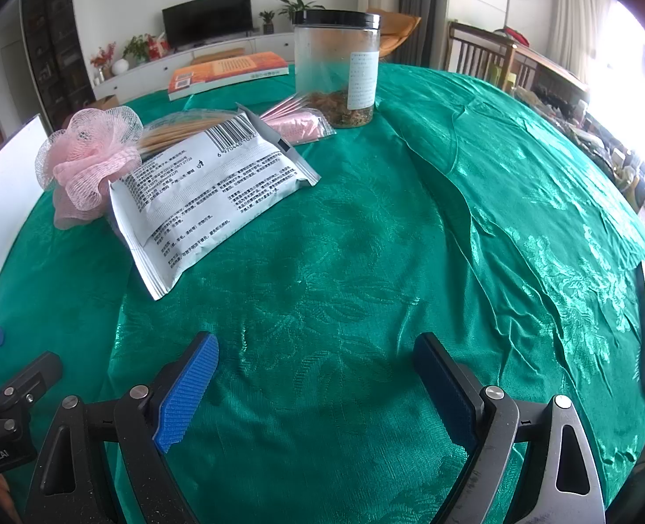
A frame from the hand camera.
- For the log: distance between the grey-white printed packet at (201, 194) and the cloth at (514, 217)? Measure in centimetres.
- Looks like 22.2 centimetres.
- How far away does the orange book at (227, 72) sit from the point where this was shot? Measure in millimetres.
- 346 millimetres.
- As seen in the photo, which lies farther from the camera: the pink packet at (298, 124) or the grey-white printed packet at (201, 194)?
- The farther one is the pink packet.
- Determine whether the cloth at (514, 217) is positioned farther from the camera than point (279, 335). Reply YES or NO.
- YES
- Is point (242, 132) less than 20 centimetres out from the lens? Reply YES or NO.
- YES
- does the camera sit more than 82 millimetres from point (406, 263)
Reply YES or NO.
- YES
